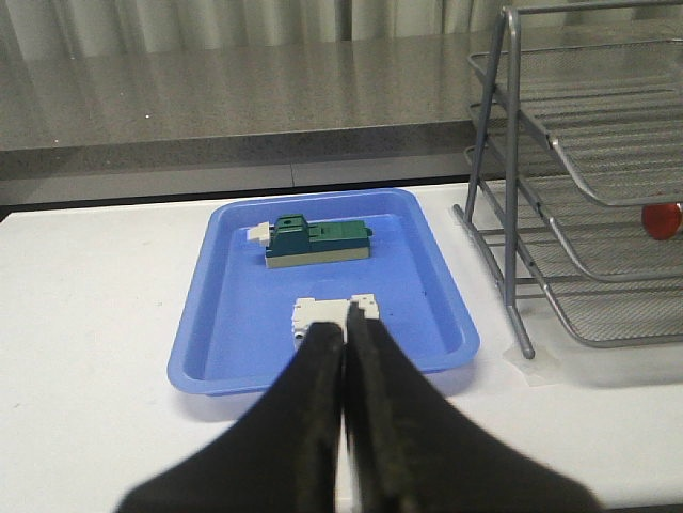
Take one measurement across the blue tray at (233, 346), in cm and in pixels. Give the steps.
Real span ≈ 25.5 cm
Edge pixels: (186, 303), (450, 274)
Span in the image = √((450 - 186)² + (303 - 274)²) = 266 px
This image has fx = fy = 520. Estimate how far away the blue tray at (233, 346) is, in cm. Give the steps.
Depth = focal length · real span / span in the image = 520 · 25.5 / 266 = 49.8 cm
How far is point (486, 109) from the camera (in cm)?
52.3
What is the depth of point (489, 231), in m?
0.60
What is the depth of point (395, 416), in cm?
7.3
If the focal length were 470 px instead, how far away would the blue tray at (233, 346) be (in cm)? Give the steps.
Depth = focal length · real span / span in the image = 470 · 25.5 / 266 = 45.1 cm
